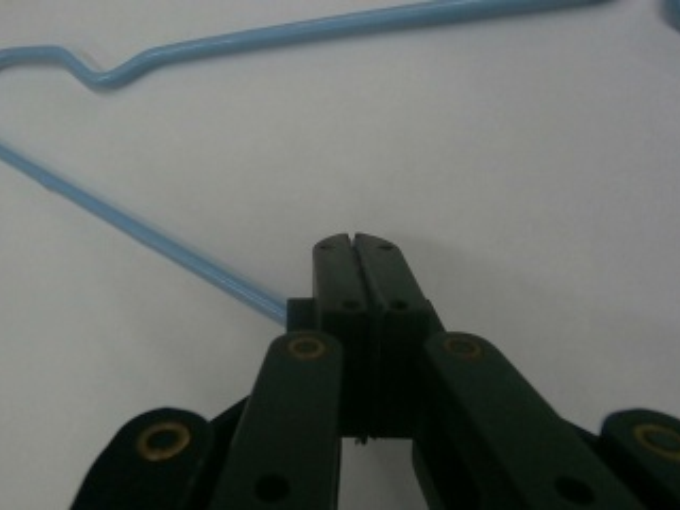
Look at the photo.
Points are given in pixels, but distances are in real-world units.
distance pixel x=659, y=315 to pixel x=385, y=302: 6.2 cm
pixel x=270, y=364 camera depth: 6.5 cm
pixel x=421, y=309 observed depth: 7.4 cm
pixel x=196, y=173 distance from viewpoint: 13.2 cm
